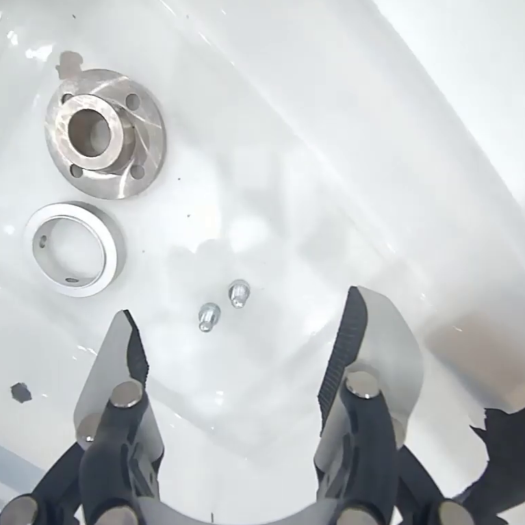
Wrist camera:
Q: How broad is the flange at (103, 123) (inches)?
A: 2.4 in
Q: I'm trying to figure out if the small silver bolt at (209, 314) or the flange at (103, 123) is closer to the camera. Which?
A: The flange
